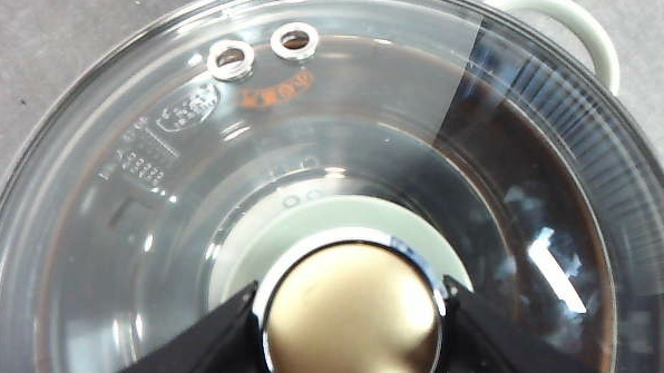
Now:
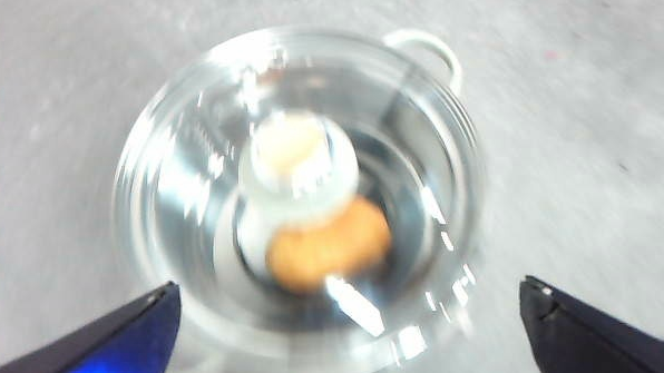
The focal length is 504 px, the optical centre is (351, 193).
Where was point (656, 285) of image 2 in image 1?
out of view
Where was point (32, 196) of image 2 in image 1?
out of view
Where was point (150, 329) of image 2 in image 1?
on the gripper
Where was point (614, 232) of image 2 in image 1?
out of view
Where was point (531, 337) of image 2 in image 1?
on the gripper
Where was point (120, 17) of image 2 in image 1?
out of view
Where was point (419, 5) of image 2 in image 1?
out of view
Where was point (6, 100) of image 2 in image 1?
out of view
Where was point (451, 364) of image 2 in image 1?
out of view
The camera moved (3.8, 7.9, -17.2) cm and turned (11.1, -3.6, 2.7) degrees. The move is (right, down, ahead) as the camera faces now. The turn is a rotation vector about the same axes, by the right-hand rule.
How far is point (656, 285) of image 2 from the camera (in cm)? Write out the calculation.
Match in image 1: out of view, so can't triangulate
Depth by eye ~ 44.4 cm
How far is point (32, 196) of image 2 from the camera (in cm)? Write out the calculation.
Match in image 1: out of view, so can't triangulate
Depth by eye ~ 48.0 cm
